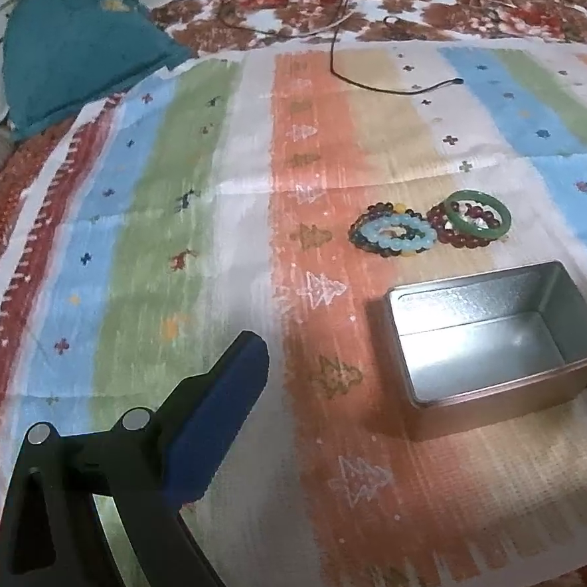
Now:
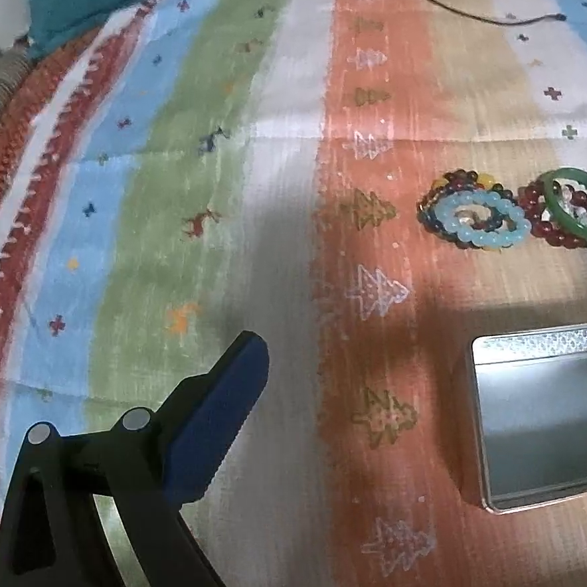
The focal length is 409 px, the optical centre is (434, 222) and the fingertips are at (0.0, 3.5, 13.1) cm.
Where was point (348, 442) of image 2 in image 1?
[308, 396]
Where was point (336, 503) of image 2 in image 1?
[302, 446]
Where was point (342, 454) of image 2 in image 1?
[305, 406]
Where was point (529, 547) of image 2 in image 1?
[476, 475]
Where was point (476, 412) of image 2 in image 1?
[401, 357]
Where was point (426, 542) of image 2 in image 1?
[383, 475]
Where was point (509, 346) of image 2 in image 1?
[421, 305]
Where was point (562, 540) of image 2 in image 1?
[504, 467]
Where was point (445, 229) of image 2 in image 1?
[370, 241]
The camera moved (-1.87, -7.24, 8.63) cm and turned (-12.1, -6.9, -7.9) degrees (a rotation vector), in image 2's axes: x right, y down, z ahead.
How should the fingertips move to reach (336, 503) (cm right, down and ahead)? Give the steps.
Same point in image 1: (302, 446)
Lens distortion: too large to triangulate
Estimated depth: about 18.8 cm
Right of the camera: about -5.6 cm
Down from the camera: about 16.0 cm
Offset = (right, down, depth) - fingertips = (-5.6, 16.0, 18.8) - (0.0, 3.5, 13.1) = (-5.6, 12.5, 5.7) cm
If I closed now, would that point be between the fingertips? no
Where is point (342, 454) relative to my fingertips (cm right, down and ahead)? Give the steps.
Same point in image 1: (305, 406)
Lens distortion: too large to triangulate
Estimated depth: about 20.5 cm
Right of the camera: about -5.3 cm
Down from the camera: about 13.4 cm
Offset = (right, down, depth) - fingertips = (-5.3, 13.4, 20.5) - (0.0, 3.5, 13.1) = (-5.3, 9.9, 7.4) cm
If I closed now, would that point be between the fingertips? no
